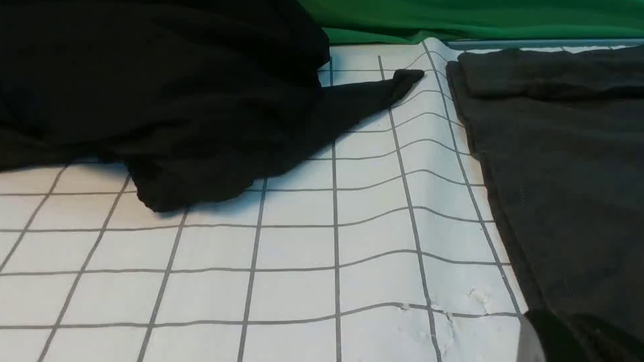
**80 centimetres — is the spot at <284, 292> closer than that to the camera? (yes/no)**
yes

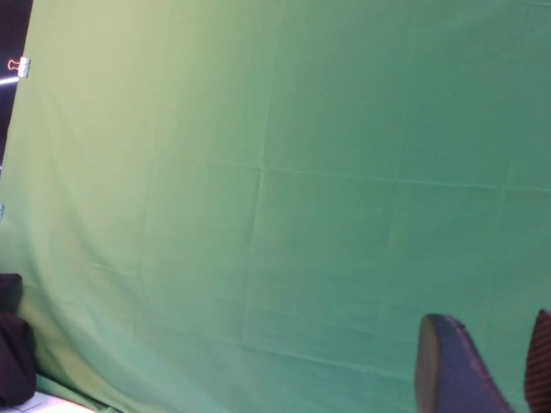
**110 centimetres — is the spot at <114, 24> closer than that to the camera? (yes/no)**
yes

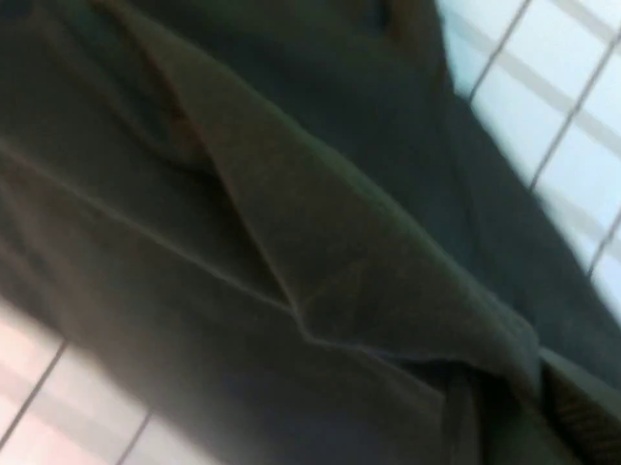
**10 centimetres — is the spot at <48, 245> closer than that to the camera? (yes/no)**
no

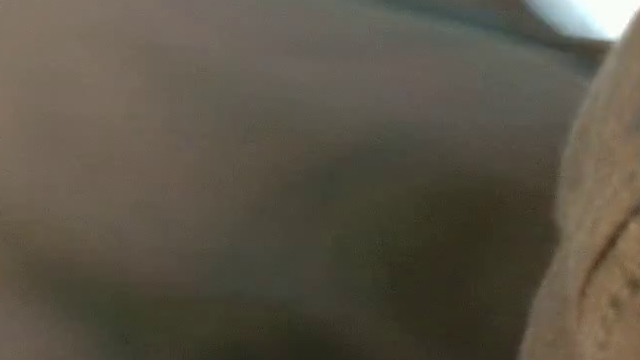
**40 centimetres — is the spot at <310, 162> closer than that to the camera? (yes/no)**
yes

